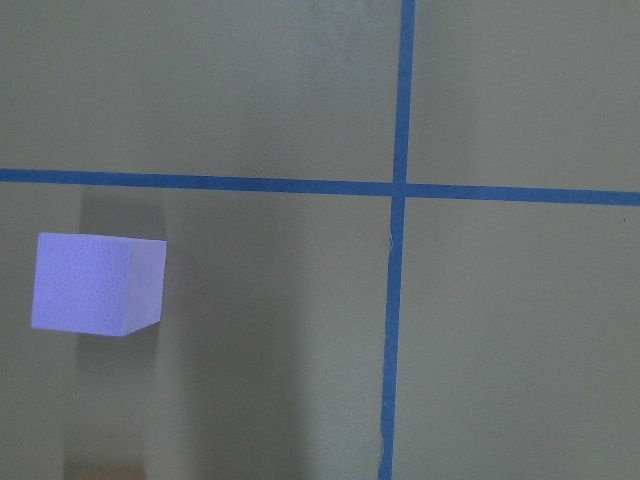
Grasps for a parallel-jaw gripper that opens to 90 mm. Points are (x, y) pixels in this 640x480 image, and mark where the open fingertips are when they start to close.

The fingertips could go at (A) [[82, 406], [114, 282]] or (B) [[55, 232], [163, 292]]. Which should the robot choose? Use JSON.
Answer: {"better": "B", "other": "finger_hits_object"}

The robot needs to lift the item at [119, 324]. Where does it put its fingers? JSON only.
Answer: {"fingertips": [[85, 341], [120, 217]]}

